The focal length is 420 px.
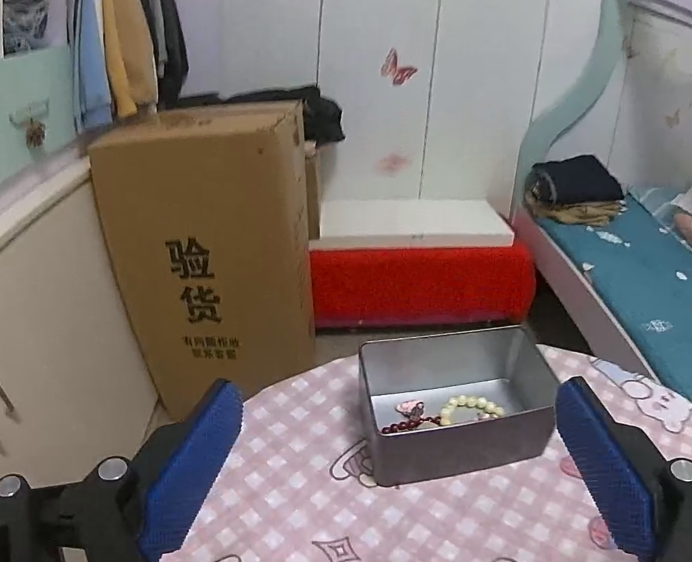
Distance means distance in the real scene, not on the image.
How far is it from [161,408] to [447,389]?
110.8 cm

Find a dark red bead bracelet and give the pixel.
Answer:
(411, 424)

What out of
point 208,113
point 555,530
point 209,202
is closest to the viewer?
point 555,530

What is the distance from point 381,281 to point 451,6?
3.249 feet

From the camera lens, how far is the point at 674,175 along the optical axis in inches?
58.48

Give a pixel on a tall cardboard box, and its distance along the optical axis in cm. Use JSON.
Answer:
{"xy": [209, 248], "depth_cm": 88.5}

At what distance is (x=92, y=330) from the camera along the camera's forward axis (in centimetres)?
85.0

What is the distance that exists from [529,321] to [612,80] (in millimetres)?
1051

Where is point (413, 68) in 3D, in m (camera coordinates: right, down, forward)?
(0.220, -0.749, 1.345)

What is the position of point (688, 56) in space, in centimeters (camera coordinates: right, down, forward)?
(143.9, -97.8, 117.9)

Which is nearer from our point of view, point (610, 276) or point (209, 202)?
point (209, 202)

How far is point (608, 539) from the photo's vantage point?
22.8 centimetres

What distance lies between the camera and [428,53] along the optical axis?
131.3 cm

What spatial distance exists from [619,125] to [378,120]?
100.8 centimetres

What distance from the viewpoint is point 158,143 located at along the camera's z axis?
2.460 ft

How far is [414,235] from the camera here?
4.423ft

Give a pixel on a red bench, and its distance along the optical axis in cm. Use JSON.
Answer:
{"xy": [421, 282], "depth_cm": 137.8}

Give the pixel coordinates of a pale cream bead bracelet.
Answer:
(473, 409)

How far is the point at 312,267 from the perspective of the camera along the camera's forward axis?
133.2cm

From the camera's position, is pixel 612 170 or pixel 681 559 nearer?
pixel 681 559

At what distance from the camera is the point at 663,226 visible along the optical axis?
1320mm
